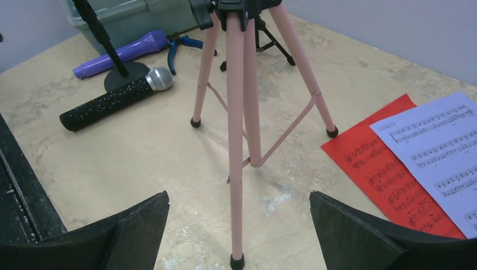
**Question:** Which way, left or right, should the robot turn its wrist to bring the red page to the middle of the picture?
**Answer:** right

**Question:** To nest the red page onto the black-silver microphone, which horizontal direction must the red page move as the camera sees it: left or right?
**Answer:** left

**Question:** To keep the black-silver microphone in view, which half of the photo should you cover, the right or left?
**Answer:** right

